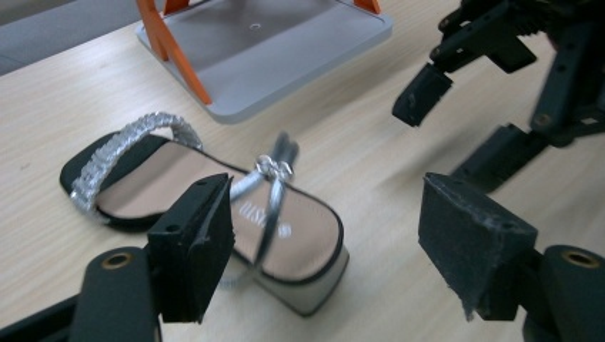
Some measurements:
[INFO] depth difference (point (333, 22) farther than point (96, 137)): 9.0 centimeters
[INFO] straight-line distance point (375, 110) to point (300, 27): 16.6 centimeters
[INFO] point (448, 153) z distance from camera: 25.4 centimeters
